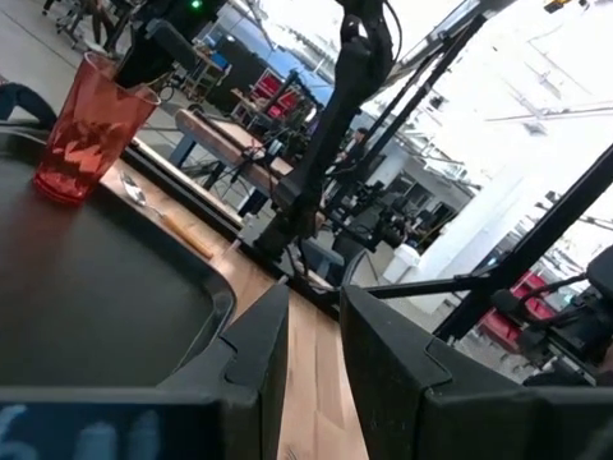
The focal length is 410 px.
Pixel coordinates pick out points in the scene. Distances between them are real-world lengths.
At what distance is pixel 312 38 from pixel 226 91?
1.179m

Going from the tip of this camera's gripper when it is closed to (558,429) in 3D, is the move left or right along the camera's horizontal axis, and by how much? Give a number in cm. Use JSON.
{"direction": "right", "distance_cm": 1.9}

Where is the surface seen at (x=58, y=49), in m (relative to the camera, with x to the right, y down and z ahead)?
(-2.769, -2.015, 4.422)

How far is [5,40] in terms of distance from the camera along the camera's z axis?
364.0cm

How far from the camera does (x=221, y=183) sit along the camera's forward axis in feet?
8.092

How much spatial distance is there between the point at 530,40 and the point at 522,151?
1.115m

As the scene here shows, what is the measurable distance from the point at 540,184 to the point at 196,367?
509.8 cm

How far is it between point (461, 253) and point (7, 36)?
202.52 inches

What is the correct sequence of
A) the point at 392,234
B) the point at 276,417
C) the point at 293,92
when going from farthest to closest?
the point at 293,92 > the point at 392,234 > the point at 276,417

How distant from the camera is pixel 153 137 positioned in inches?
144.18

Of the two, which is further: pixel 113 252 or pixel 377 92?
pixel 377 92

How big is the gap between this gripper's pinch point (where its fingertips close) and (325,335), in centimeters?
59.7

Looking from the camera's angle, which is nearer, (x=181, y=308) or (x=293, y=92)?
(x=181, y=308)

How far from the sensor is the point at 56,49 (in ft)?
14.458

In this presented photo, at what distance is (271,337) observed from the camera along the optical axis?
0.074 metres

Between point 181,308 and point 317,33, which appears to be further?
point 317,33

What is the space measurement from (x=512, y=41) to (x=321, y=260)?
3.699 metres

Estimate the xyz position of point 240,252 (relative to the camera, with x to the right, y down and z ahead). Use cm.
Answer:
(-12.0, 4.0, 74.3)

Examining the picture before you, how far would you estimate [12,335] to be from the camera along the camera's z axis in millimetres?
281

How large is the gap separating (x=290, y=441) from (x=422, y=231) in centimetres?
508.3

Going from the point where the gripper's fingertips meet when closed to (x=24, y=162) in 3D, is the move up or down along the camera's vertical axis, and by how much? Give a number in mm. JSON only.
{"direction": "up", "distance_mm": 104}

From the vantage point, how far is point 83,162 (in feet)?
1.505

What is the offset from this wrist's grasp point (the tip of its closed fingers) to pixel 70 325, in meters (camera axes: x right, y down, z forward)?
(-0.198, 0.058, 0.218)

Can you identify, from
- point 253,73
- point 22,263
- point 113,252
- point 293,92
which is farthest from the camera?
point 253,73

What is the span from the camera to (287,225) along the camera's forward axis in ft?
2.473

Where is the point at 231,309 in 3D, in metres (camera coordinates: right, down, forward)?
(-0.091, 0.096, 0.494)

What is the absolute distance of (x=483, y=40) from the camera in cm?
451.9
